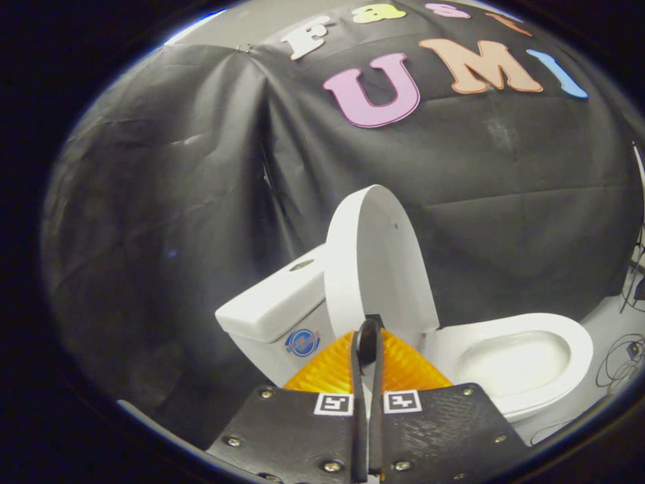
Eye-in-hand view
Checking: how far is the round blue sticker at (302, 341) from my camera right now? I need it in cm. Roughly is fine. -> The range from the camera to the round blue sticker at (302, 341) is 23 centimetres.
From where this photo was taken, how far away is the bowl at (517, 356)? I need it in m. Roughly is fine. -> The estimated depth of the bowl at (517, 356) from the camera is 0.28 metres.
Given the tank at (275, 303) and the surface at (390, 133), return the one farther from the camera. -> Checking the tank at (275, 303) against the surface at (390, 133), the farther from the camera turns out to be the surface at (390, 133).
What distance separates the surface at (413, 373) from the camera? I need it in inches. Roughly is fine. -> The estimated depth of the surface at (413, 373) from the camera is 3 inches.
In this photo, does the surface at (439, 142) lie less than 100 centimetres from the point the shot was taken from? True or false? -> true
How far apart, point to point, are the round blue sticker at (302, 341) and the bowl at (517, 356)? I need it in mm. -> The actual distance between the round blue sticker at (302, 341) and the bowl at (517, 356) is close to 482 millimetres.
